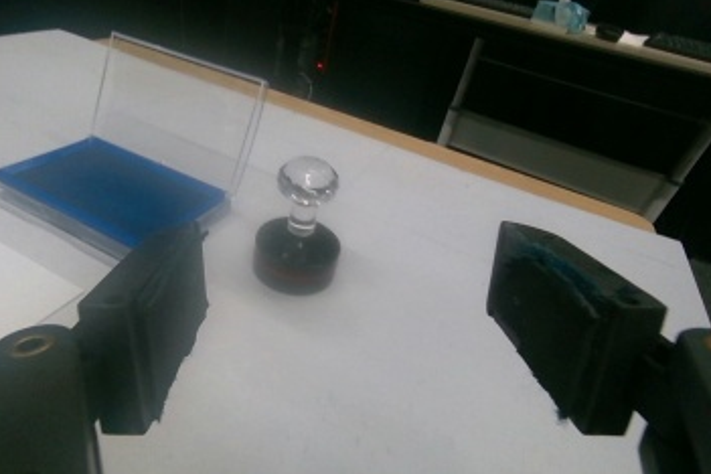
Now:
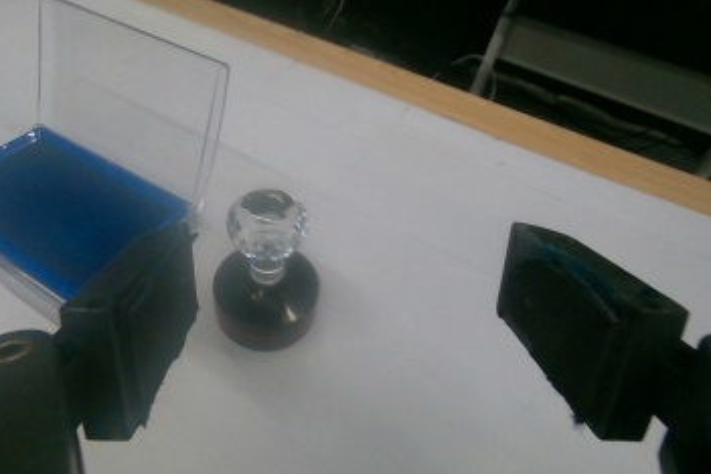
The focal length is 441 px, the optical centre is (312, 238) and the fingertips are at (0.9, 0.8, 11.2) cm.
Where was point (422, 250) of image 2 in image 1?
[414, 238]
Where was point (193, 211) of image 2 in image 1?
[228, 198]
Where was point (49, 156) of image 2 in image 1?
[104, 157]
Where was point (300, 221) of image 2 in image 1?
[334, 178]
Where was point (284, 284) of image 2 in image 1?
[312, 241]
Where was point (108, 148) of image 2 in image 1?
[153, 154]
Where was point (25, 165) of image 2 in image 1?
[84, 161]
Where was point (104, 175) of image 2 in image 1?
[152, 170]
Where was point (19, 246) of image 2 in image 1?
[87, 212]
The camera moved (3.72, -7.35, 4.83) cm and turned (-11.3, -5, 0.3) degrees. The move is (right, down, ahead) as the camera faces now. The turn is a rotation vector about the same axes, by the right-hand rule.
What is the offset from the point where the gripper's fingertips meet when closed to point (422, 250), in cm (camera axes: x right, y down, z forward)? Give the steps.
In image 1: (414, 238)
Lens distortion: small
With the camera's turn undone = (414, 238) rotated by (11.3, 5, -0.3) degrees = (458, 148)
Shift in y = 148 - 250 = -102 px
Pixels from centre = 148 - 238 = -90 px
Depth = (focal length * move down - pixels from centre * move ahead) / shift = (441 * (-7.35) - (-90) * 4.83) / (-102) = (-3241.35 - (-434.7)) / (-102) = -2806.65 / (-102) = 27.5 cm
Right of the camera = (x - centre x) * depth / focal length = (422 - 312) * 27.5 / 441 = 6.9 cm
Down from the camera = (y - centre y) * depth / focal length = (250 - 238) * 27.5 / 441 = 0.7 cm
Offset = (right, down, depth) - fingertips = (6.9, 0.7, 27.5) - (0.9, 0.8, 11.2) = (6.0, -0.1, 16.3) cm
Between the fingers? no
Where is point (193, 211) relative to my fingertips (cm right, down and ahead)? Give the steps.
In image 1: (228, 198)
Lens distortion: small
With the camera's turn undone = (228, 198) rotated by (11.3, 5, -0.3) degrees = (265, 109)
Shift in y = 109 - 211 = -102 px
Pixels from centre = 109 - 238 = -129 px
Depth = (focal length * move down - pixels from centre * move ahead) / shift = (441 * (-7.35) - (-129) * 4.83) / (-102) = (-3241.35 - (-623.07)) / (-102) = -2618.28 / (-102) = 25.7 cm
Right of the camera = (x - centre x) * depth / focal length = (193 - 312) * 25.7 / 441 = -6.9 cm
Down from the camera = (y - centre y) * depth / focal length = (211 - 238) * 25.7 / 441 = -1.6 cm
Offset = (right, down, depth) - fingertips = (-6.9, -1.6, 25.7) - (0.9, 0.8, 11.2) = (-7.8, -2.4, 14.5) cm
Between the fingers? no
